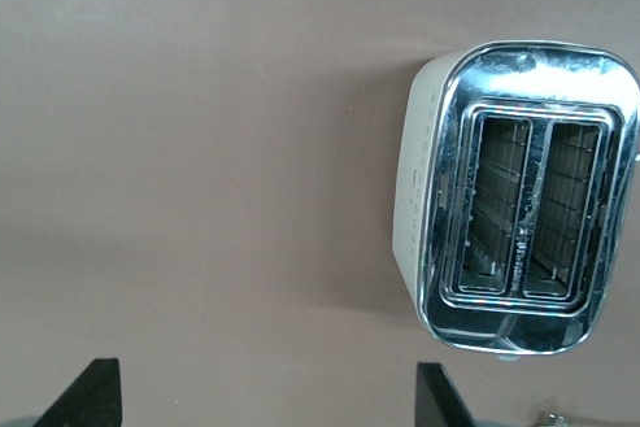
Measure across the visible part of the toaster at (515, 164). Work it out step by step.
True span ≈ 24.3 cm
Opposite edges: (488, 350), (534, 42)
Apparent span = sqrt((534 - 488)^2 + (350 - 42)^2) = 311 px
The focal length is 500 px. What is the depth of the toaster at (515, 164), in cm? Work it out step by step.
Depth = focal length * true span / apparent span = 500 * 24.3 / 311 = 39.1 cm
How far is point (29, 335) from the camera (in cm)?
61.7
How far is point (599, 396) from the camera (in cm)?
61.2
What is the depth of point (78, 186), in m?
0.581
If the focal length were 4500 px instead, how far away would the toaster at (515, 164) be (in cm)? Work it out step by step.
Depth = focal length * true span / apparent span = 4500 * 24.3 / 311 = 351.6 cm
